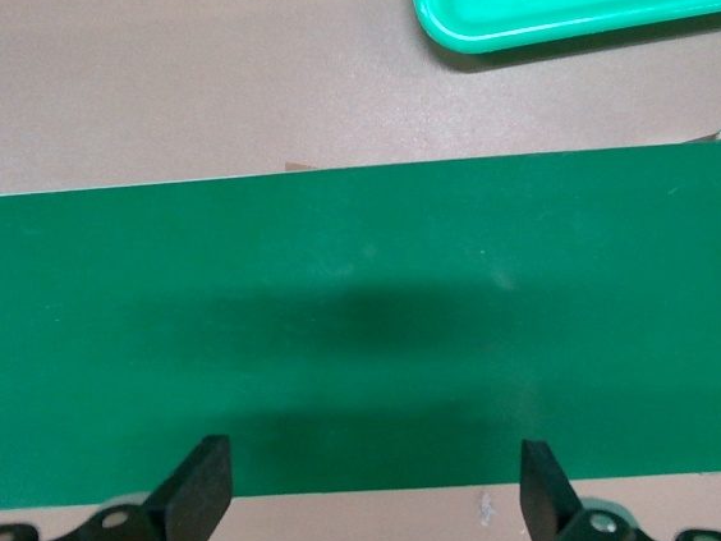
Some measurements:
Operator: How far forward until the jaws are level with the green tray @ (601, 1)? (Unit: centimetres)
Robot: ~12 centimetres
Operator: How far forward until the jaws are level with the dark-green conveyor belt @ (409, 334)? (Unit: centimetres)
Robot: ~6 centimetres
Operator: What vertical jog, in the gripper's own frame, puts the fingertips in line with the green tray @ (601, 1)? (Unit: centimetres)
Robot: up: 19 centimetres
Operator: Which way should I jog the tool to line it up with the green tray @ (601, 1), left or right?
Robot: right
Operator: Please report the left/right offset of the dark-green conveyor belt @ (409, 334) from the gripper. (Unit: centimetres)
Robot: 1 centimetre right
